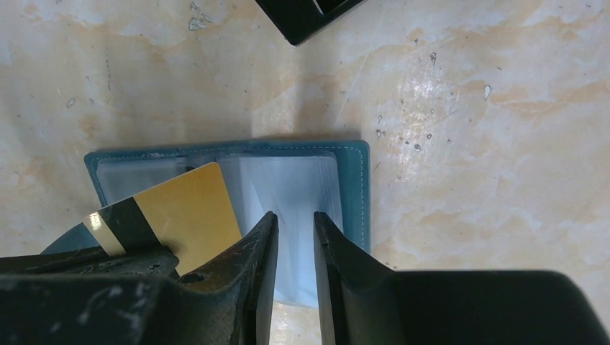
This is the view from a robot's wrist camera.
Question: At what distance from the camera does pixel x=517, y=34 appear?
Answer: 13.2 centimetres or so.

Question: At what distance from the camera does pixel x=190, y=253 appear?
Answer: 14.6 centimetres or so.

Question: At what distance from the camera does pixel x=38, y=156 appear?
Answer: 18.3 centimetres or so.

